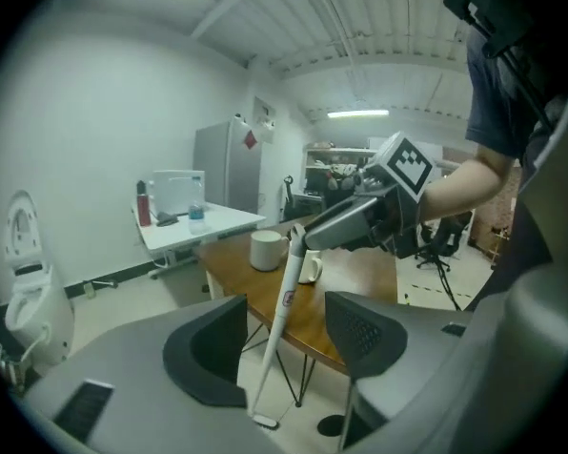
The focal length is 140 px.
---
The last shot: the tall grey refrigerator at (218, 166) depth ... 3.8 feet.
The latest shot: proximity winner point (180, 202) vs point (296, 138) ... Point (180, 202).
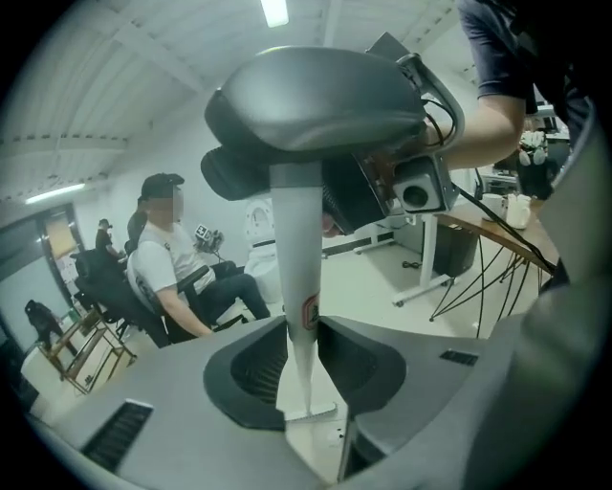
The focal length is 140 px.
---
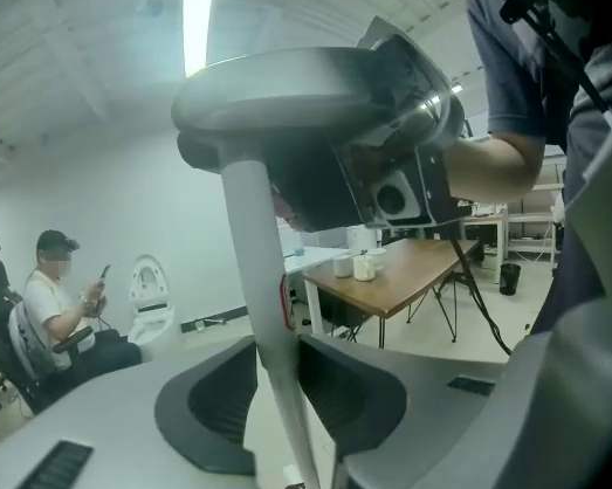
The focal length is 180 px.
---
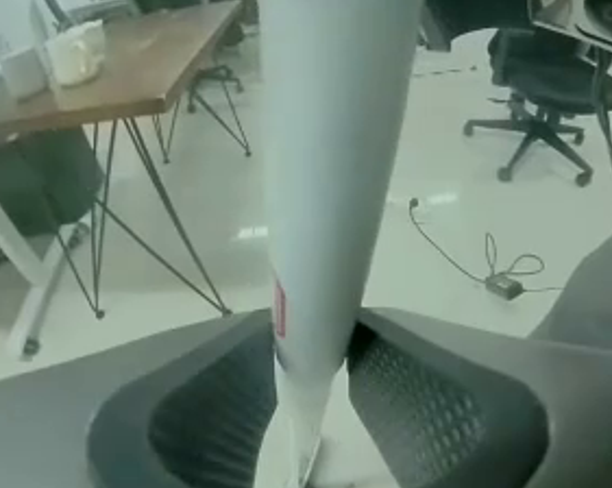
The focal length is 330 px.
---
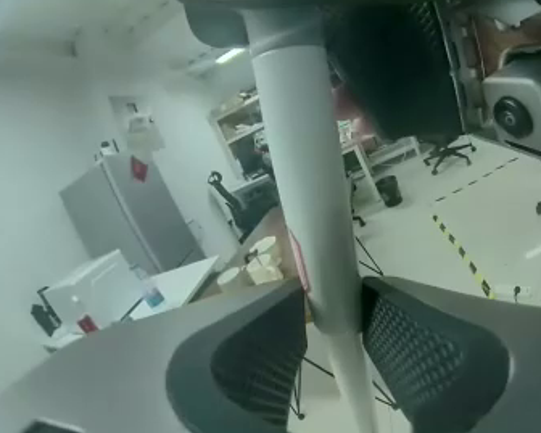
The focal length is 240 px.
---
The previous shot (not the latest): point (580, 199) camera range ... 4.0 feet.
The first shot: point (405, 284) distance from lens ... 4.5 feet.
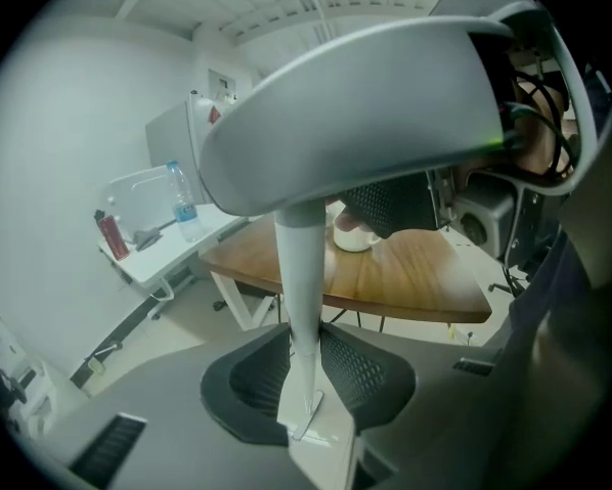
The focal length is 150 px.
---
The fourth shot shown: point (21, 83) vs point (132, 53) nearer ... Point (21, 83).
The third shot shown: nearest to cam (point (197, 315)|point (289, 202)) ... Point (289, 202).
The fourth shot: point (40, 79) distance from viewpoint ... 1.6 feet.
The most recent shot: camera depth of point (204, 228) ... 1.5 feet.
